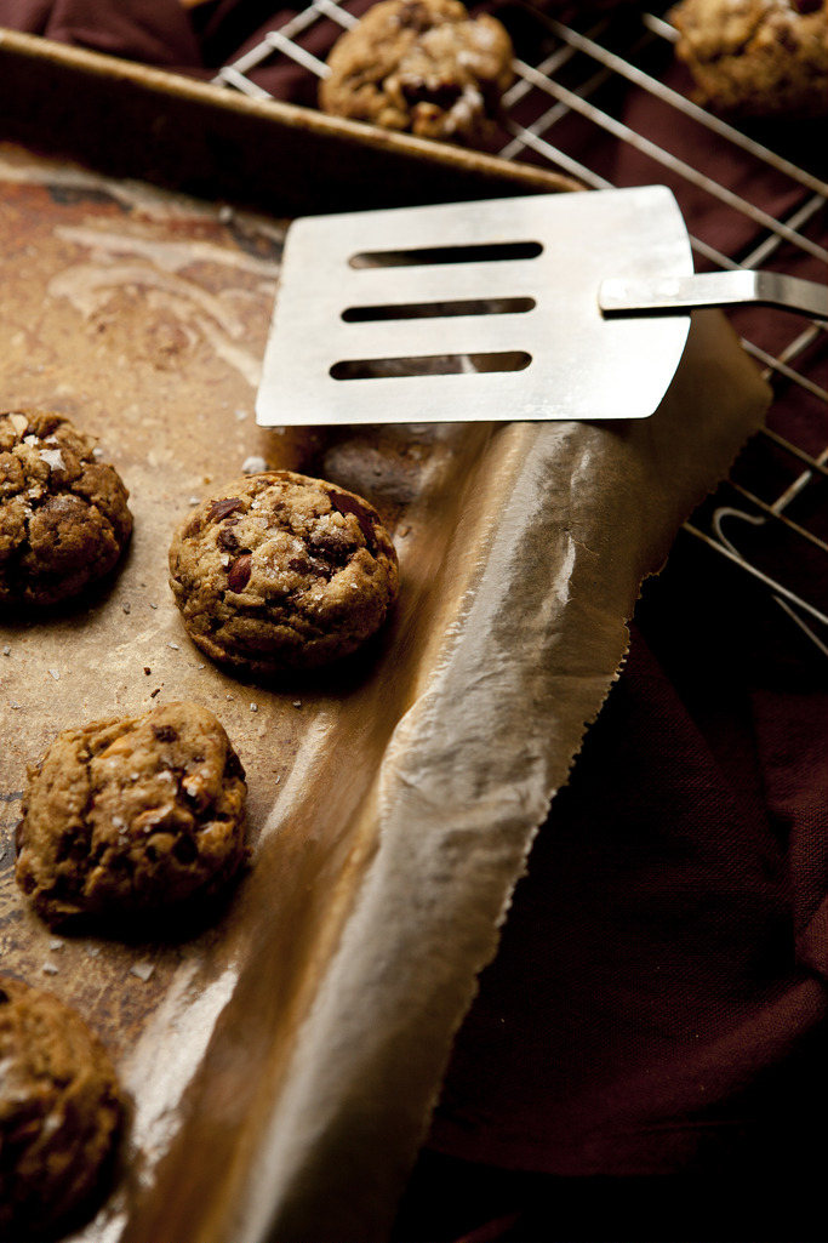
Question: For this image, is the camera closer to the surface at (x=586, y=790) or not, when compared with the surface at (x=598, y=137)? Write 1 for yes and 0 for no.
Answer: 1

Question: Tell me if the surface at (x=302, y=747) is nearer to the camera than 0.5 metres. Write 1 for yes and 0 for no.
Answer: 1

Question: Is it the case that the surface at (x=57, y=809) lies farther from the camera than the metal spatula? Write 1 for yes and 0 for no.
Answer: 0

